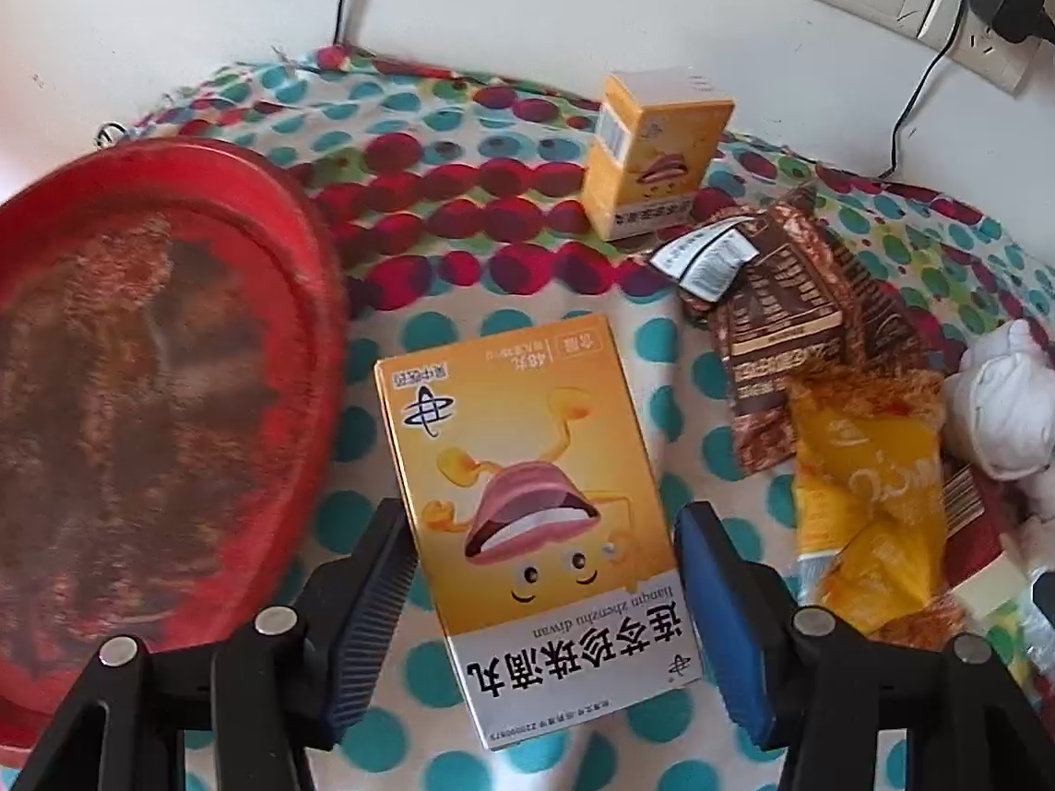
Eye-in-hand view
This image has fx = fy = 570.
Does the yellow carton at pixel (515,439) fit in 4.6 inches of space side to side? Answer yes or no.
Yes
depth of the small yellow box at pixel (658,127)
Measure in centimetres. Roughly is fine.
22 centimetres
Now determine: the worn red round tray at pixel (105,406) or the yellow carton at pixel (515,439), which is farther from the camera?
The worn red round tray
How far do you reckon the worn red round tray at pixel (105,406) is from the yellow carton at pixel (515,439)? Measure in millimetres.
225 millimetres
